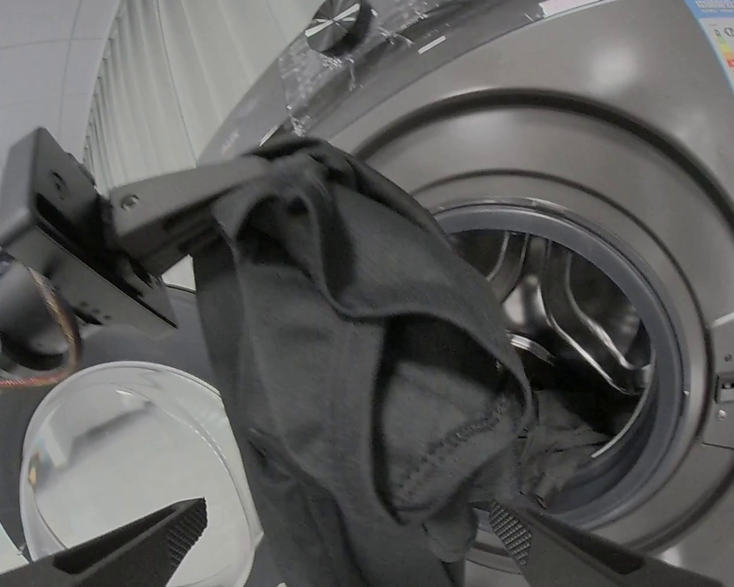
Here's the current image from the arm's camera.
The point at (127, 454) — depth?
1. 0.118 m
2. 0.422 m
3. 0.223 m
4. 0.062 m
3. 0.223 m
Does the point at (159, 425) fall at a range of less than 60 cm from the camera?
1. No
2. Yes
2. Yes
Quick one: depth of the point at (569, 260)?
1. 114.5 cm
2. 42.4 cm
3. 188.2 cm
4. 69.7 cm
2. 42.4 cm
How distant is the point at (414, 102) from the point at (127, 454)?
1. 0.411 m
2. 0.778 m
1. 0.411 m
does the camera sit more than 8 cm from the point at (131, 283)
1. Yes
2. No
1. Yes
